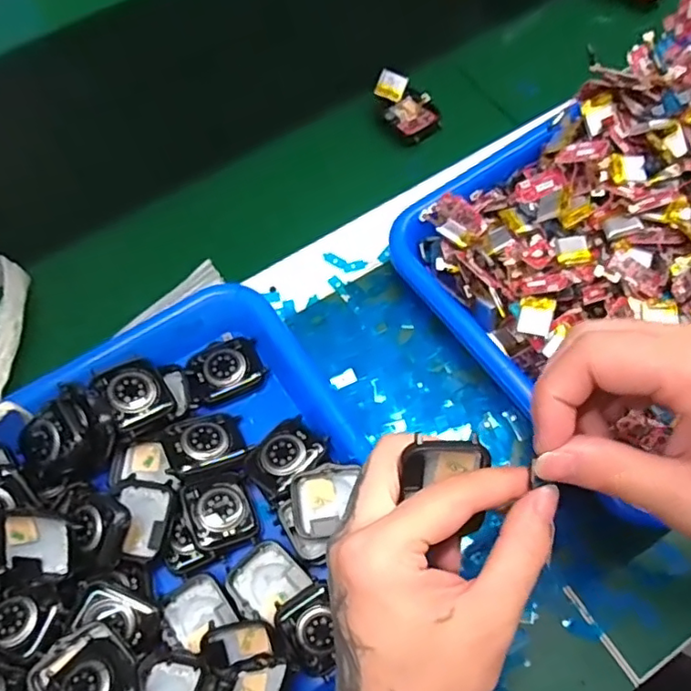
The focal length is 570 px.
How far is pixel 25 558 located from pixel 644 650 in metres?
0.339

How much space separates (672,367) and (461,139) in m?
0.319

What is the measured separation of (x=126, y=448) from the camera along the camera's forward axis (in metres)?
0.349

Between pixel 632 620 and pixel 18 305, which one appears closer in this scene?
pixel 632 620

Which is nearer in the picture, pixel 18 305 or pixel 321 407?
pixel 321 407

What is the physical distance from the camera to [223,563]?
1.019 ft

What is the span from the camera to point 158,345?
366 mm

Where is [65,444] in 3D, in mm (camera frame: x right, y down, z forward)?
(-148, 57, 322)

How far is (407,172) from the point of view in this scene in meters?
0.452

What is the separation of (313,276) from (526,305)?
15.0 cm

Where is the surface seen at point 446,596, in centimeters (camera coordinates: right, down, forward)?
(3.6, 9.1, 19.0)

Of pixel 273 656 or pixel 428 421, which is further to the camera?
pixel 428 421

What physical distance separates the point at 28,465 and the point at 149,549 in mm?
82

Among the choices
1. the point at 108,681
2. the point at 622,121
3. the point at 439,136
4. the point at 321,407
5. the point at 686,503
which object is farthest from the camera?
the point at 439,136

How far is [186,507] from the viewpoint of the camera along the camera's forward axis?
1.038ft

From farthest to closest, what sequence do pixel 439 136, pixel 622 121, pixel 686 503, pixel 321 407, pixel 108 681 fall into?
pixel 439 136 → pixel 622 121 → pixel 321 407 → pixel 108 681 → pixel 686 503

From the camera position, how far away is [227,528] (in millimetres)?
311

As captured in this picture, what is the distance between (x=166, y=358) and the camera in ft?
1.213

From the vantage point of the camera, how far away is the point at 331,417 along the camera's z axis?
1.090 ft

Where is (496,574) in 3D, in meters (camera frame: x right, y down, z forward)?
(0.056, 0.085, 0.195)

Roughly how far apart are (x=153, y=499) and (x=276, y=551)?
76 millimetres

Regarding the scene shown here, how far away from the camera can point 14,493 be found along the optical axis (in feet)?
1.062

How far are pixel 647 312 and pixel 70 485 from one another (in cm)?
33.2
